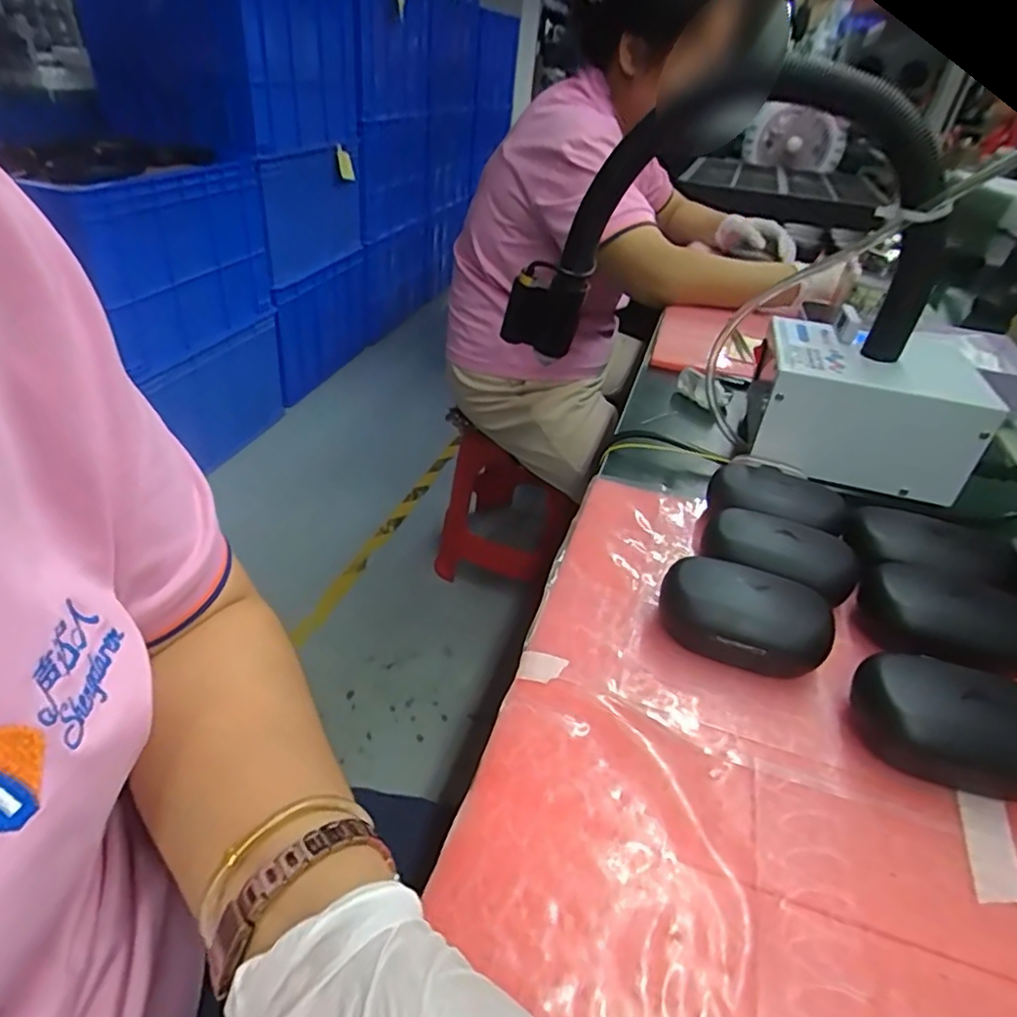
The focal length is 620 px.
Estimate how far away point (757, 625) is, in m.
0.317
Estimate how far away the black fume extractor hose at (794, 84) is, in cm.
51.1
